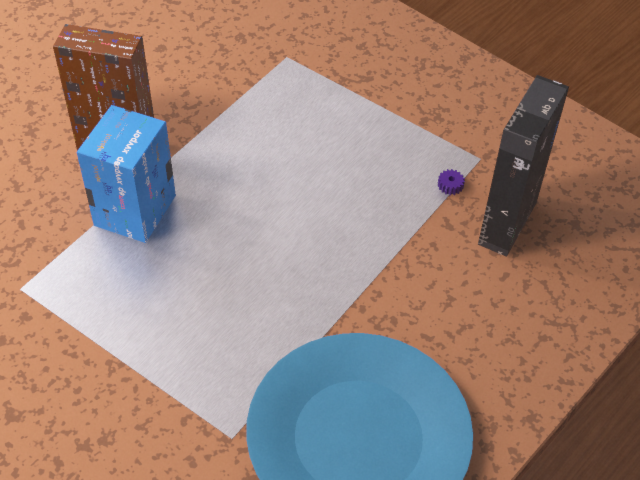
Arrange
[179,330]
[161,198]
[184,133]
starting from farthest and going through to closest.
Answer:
[184,133], [161,198], [179,330]

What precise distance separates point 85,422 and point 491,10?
1.87m

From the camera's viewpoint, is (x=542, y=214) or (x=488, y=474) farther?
(x=542, y=214)

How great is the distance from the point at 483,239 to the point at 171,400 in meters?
0.38

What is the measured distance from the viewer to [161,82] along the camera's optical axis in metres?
1.32

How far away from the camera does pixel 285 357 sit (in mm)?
1046

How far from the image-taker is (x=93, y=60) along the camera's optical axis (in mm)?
1114

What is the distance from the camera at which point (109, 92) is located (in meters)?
1.15

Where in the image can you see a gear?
(451, 182)

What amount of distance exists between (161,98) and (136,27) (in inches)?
5.50

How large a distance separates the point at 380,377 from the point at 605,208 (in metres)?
0.35

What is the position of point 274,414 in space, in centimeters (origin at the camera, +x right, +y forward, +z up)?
(-4.4, 101.5, -16.9)

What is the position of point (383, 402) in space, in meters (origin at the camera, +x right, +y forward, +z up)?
(0.063, 1.035, -0.160)

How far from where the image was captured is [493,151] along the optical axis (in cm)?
125.4

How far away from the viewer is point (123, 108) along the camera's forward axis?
1.16 meters

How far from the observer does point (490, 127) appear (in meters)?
1.28

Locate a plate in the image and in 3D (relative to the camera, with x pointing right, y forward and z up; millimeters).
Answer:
[358, 414], at (38, 1026, -170)

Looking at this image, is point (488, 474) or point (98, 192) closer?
point (488, 474)

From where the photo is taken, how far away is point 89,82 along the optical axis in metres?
1.14
